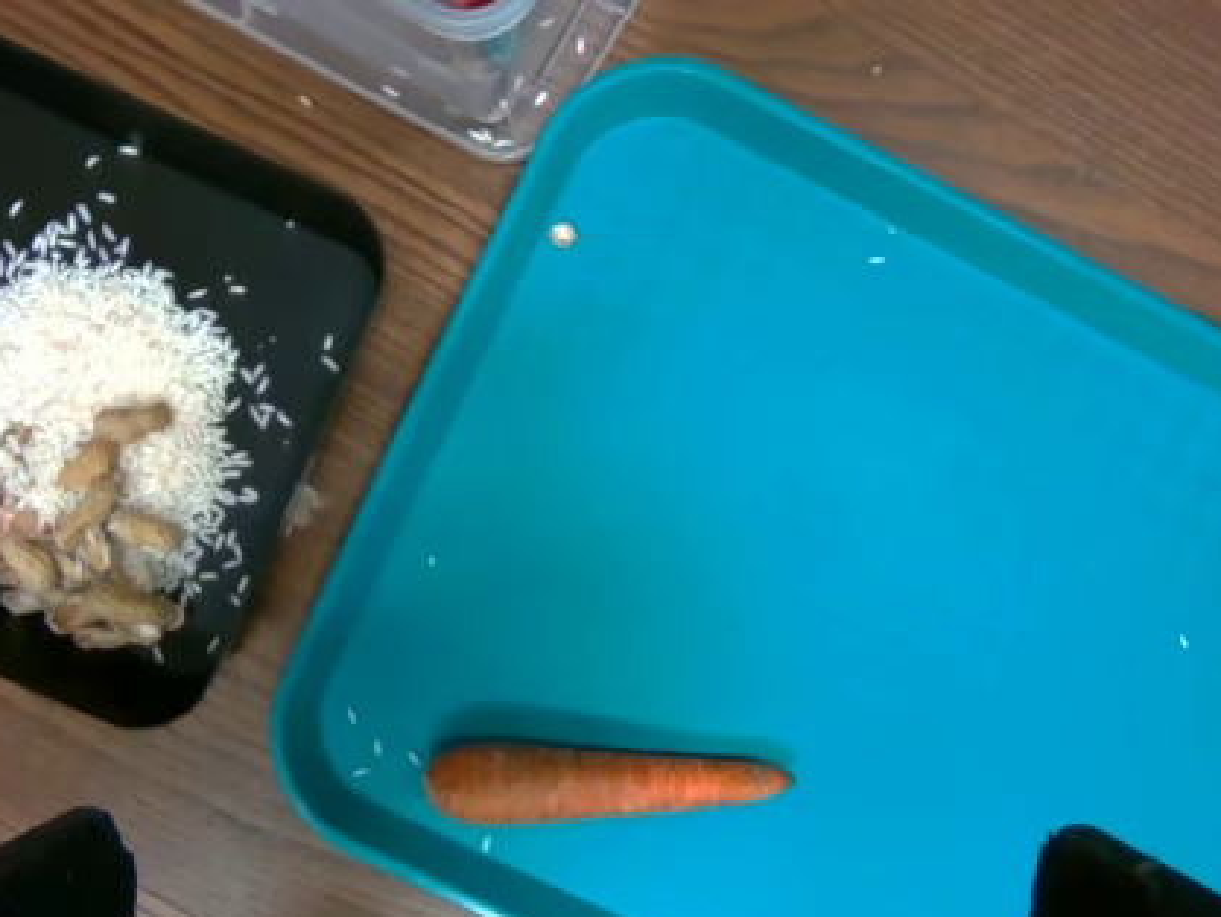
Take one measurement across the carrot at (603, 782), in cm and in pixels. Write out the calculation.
True span ≈ 12.7 cm
Edge pixels: (427, 782), (787, 782)
Span in the image = 787 − 427 = 360 px
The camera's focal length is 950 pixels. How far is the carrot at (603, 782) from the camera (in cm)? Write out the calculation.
Distance from the camera = focal length × true span ÷ span in the image = 950 × 12.7 ÷ 360 = 33.5 cm
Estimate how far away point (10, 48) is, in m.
0.326
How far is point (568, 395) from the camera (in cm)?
34.1
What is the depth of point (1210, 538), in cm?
35.2
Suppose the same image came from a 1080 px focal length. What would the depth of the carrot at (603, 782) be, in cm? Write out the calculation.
Distance from the camera = focal length × true span ÷ span in the image = 1080 × 12.7 ÷ 360 = 38.1 cm
